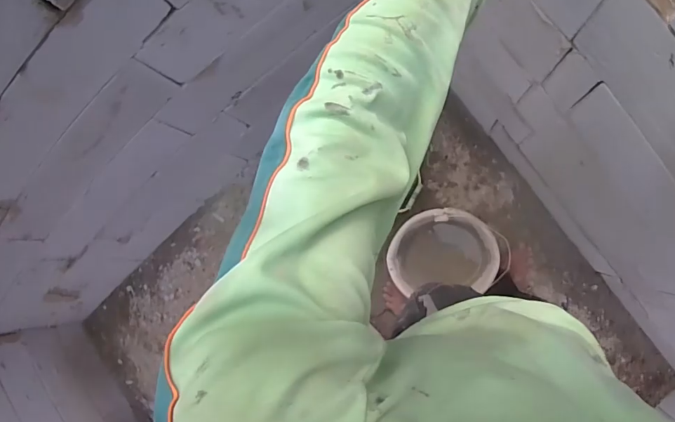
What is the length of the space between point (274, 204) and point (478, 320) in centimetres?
31.2

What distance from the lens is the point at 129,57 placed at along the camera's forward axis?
71.4 cm

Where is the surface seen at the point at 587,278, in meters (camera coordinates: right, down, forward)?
(0.789, 0.252, 1.233)

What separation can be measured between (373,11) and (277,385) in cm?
25.0

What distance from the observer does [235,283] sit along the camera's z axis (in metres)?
0.22

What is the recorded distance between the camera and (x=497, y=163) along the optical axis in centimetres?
131.1

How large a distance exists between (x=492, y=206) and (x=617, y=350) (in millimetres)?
692

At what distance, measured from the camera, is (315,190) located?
26.0 cm

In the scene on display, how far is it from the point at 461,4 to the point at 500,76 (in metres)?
0.69

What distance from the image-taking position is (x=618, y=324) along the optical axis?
1.20 m

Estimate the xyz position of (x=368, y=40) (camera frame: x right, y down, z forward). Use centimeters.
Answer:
(1.8, -11.7, 28.3)

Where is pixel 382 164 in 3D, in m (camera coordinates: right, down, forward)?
(0.030, -0.031, 0.286)

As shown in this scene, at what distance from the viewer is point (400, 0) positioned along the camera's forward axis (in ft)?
0.93

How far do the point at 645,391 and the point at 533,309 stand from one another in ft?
3.83

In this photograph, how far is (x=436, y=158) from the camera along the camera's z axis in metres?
1.38

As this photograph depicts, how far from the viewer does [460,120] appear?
1334mm

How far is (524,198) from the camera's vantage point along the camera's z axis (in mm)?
1286
